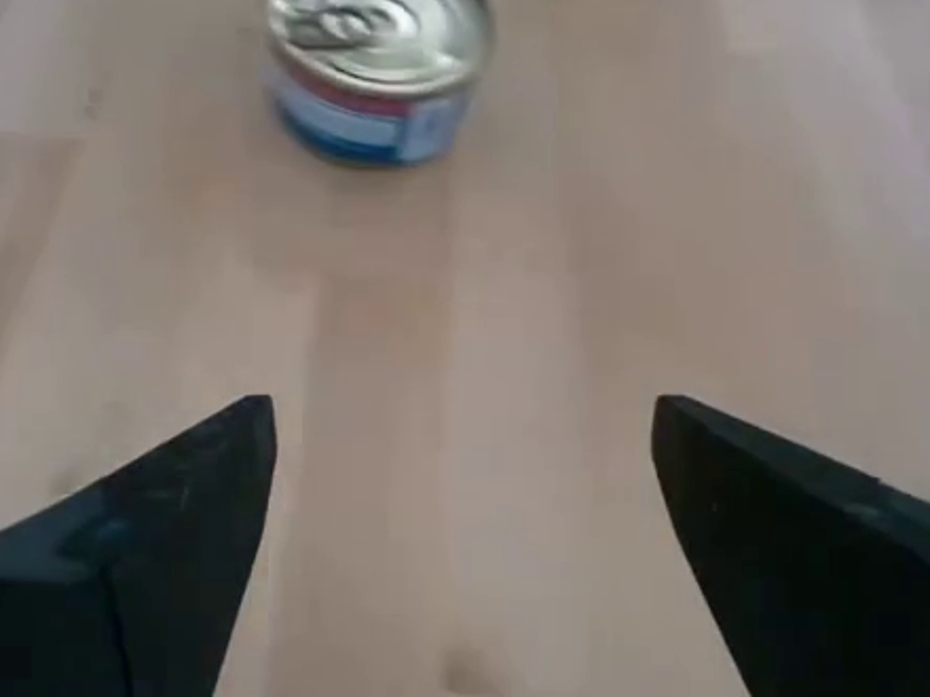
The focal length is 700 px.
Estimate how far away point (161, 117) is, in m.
0.270
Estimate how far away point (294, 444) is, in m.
0.214
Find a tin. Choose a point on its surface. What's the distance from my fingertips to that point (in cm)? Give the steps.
Where the fingertips would meet: at (469, 435), depth ≈ 10.9 cm
Tin: at (373, 51), depth ≈ 24.7 cm
Ahead = object depth − fingertip depth = 24.7 − 10.9 = 13.8 cm
Right of the fingertips ≈ -2.1 cm
Down from the fingertips ≈ -11.3 cm
Distance = √(ahead² + right² + down²) = √(13.8² + (-2.1)² + (-11.3)²) = 18.0 cm
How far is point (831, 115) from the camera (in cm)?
33.3
